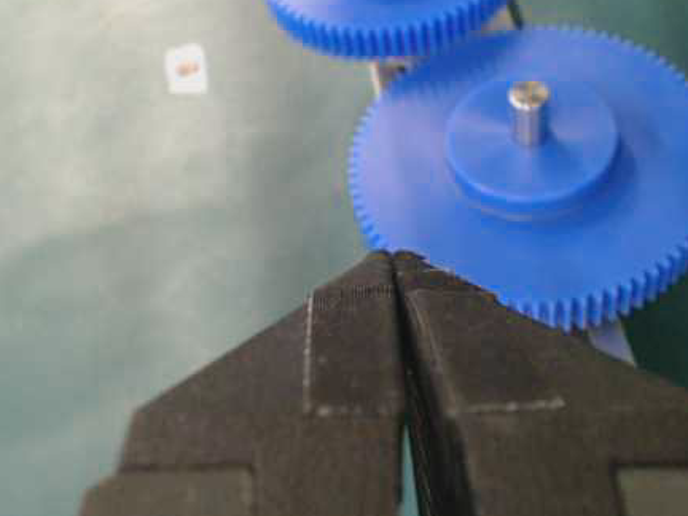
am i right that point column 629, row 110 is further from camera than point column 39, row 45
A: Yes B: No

B

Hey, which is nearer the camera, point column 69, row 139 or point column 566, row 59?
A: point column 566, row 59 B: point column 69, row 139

A

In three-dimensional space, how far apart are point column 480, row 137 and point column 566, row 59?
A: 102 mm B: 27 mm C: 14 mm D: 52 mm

D

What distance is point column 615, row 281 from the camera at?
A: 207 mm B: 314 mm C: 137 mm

B

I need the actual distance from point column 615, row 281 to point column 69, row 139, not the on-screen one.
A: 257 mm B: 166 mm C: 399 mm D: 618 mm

A

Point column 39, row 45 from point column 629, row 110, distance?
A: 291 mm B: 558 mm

A

